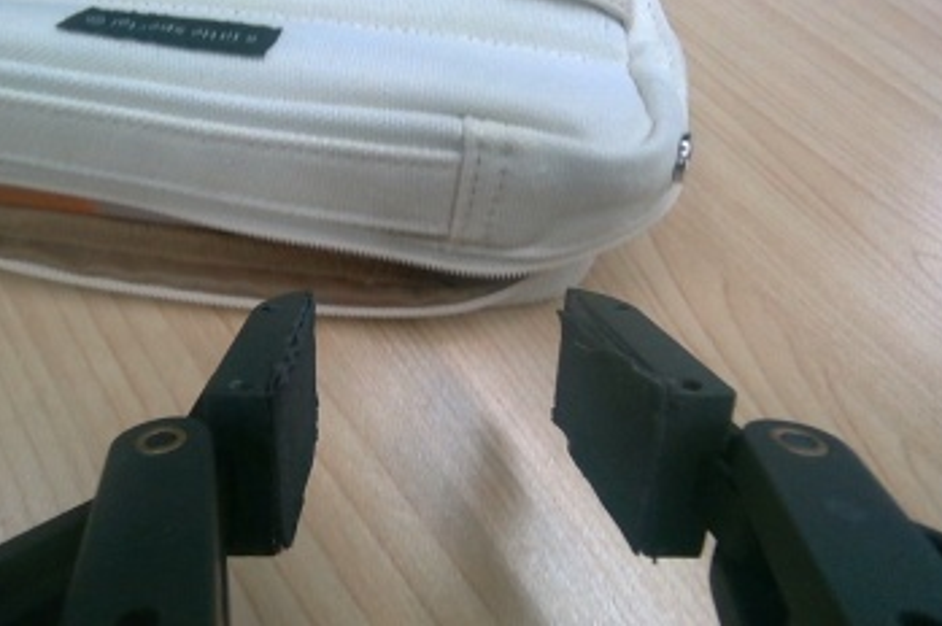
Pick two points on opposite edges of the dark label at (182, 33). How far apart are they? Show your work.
True size ≈ 4.3 cm
Endpoints: (63, 20), (273, 43)
Apparent size = √((273 − 63)² + (43 − 20)²) = 211 px
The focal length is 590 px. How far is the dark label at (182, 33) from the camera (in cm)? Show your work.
Distance from the camera = focal length × true size ÷ apparent size = 590 × 4.3 ÷ 211 = 12.0 cm
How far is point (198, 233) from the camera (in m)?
0.149
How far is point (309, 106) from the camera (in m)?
0.111
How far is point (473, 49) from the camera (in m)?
0.118
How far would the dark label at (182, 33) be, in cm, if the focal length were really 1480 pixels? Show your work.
Distance from the camera = focal length × true size ÷ apparent size = 1480 × 4.3 ÷ 211 = 30.2 cm
